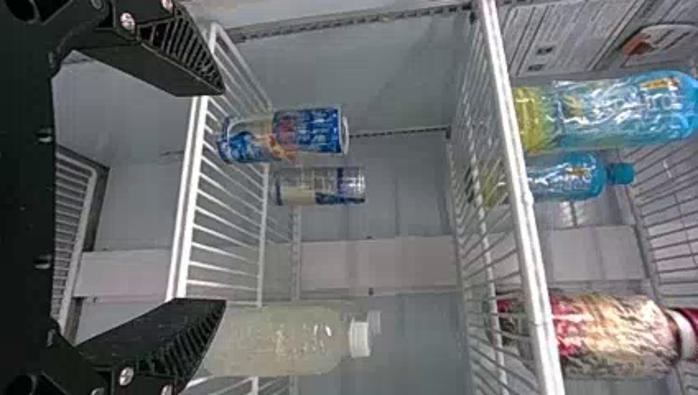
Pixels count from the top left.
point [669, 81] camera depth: 29.8 cm
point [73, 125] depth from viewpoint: 60.5 cm
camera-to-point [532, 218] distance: 26.4 cm
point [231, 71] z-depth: 43.4 cm
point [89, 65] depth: 45.2 cm
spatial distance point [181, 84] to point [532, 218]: 24.3 cm
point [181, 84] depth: 15.4 cm
